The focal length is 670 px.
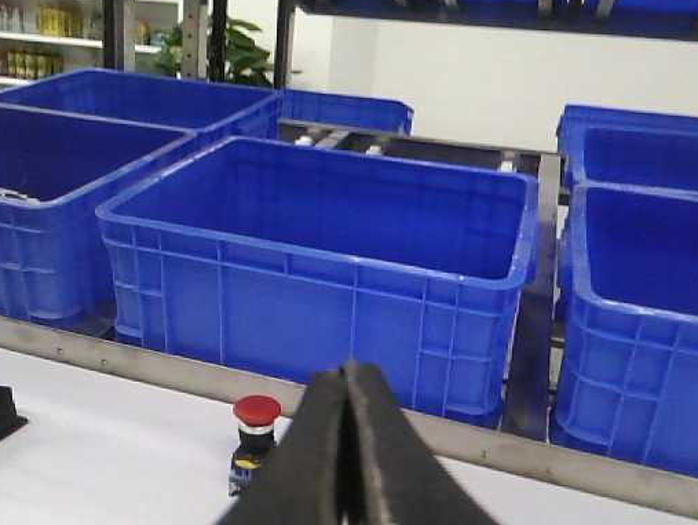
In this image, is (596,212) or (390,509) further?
(596,212)

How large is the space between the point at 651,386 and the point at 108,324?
0.55 meters

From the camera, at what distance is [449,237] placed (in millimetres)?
857

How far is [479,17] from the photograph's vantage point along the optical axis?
6.871ft

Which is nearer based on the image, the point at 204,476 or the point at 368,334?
the point at 204,476

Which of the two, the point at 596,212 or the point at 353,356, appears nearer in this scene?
the point at 353,356

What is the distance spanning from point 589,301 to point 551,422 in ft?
0.47

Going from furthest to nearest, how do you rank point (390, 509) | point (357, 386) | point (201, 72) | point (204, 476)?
point (201, 72), point (204, 476), point (357, 386), point (390, 509)

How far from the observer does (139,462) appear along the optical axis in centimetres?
57.9

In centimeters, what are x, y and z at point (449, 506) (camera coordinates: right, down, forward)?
(1.1, 2.6, 7.5)

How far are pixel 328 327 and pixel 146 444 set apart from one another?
0.19 metres

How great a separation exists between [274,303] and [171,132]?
419mm

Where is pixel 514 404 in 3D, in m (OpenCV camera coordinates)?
(0.155, 0.133, 0.643)

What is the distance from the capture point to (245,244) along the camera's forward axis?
618mm

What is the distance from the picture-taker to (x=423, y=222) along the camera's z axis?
0.86m

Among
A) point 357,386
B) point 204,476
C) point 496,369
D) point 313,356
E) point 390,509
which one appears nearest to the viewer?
point 390,509

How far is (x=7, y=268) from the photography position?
2.371 ft

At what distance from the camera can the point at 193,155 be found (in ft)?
2.69

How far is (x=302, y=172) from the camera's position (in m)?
0.89

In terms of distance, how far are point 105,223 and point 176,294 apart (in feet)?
0.32

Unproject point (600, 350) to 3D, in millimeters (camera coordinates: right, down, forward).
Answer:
(204, 71, 555)

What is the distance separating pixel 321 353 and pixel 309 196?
306mm

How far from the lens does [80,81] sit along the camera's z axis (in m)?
1.27
